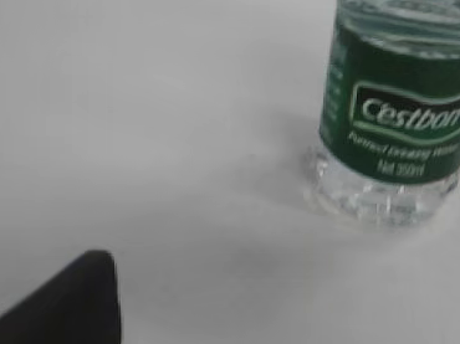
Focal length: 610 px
Operator: Required end-effector translation to the bottle located at (404,75)?
(1) left: 1.2 in, then up: 0.6 in, then forward: 3.6 in
(2) right: 1.2 in, then up: 0.6 in, then forward: 3.6 in
Robot: 2
